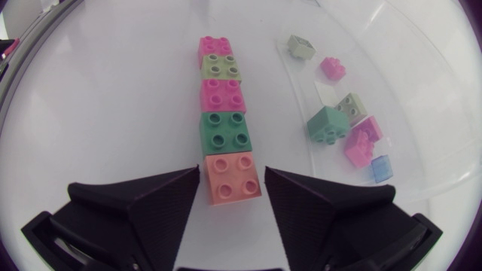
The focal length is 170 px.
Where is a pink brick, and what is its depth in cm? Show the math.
Location: (221, 95)
Edge pixels: (200, 95), (242, 96)
Apparent span = √((242 − 200)² + (96 − 95)²) = 42 px
Actual span ≈ 3.2 cm
Distance from the camera = focal length × actual span ÷ apparent span = 170 × 3.2 ÷ 42 = 13.0 cm
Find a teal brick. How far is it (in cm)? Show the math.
Location: (223, 129)
Edge pixels: (200, 134), (247, 129)
Apparent span = √((247 − 200)² + (134 − 129)²) = 47 px
Actual span ≈ 3.2 cm
Distance from the camera = focal length × actual span ÷ apparent span = 170 × 3.2 ÷ 47 = 11.6 cm
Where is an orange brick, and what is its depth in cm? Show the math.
Location: (230, 168)
Edge pixels: (227, 153), (236, 201)
Apparent span = √((236 − 227)² + (201 − 153)²) = 49 px
Actual span ≈ 3.1 cm
Distance from the camera = focal length × actual span ÷ apparent span = 170 × 3.1 ÷ 49 = 10.8 cm
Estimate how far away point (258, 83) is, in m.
0.18
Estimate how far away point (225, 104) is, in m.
0.13
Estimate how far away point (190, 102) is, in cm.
14.4
